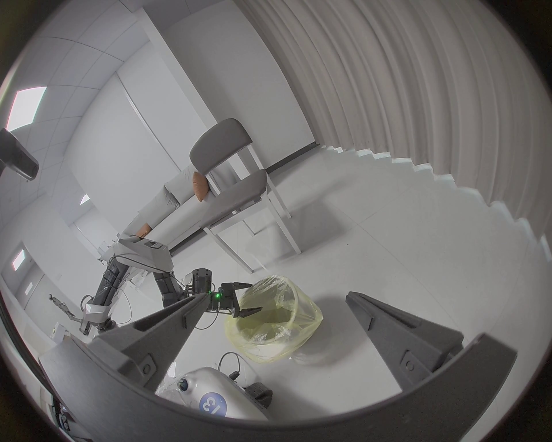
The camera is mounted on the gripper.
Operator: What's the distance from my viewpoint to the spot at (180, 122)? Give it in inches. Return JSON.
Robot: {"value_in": 65.8}
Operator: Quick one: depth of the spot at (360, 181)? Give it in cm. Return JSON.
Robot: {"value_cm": 101.9}
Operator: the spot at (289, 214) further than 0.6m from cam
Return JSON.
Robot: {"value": true}
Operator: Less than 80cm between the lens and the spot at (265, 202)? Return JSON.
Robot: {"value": true}
